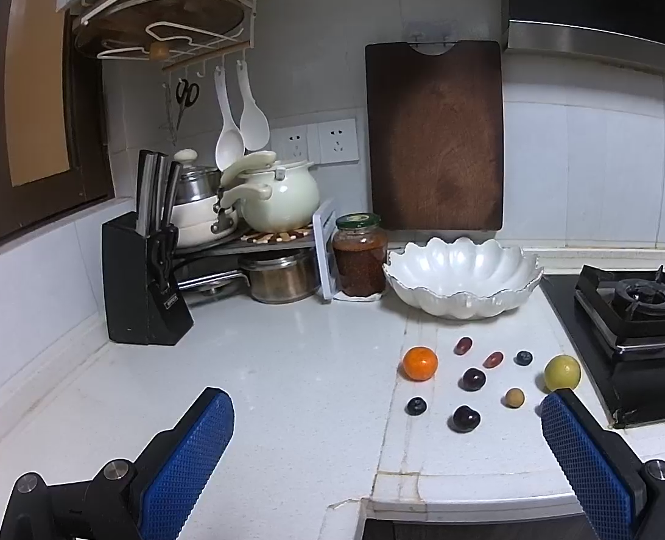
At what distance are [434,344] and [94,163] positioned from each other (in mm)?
805

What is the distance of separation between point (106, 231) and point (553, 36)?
84.0 centimetres

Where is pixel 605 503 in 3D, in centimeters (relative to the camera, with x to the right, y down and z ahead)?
(6.0, 5.4, 5.6)

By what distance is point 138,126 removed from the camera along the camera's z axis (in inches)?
28.86

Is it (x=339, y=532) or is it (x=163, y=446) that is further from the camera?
(x=339, y=532)

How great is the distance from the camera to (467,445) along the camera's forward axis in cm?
33.8

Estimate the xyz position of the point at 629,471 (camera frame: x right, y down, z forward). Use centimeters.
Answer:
(6.4, 4.5, 5.4)

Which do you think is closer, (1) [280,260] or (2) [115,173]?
(1) [280,260]

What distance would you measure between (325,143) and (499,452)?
667 mm

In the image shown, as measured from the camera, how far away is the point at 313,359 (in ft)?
1.767

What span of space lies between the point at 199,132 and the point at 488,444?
78.1cm

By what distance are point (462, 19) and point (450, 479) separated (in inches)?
30.76

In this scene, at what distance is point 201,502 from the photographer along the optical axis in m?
0.307

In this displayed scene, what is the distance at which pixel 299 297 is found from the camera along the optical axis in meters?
0.736

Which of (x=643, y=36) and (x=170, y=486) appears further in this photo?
(x=643, y=36)

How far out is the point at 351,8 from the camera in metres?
0.647

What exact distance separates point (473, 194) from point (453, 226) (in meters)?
0.079

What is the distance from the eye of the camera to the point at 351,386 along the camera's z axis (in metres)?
0.466

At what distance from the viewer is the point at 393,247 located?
82.3 cm

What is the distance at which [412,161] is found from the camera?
2.339 ft

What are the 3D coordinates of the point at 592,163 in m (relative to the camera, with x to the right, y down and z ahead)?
(0.537, -0.235, 0.628)

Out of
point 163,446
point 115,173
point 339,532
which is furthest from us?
point 115,173

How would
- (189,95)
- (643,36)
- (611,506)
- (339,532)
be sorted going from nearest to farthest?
(611,506), (339,532), (643,36), (189,95)
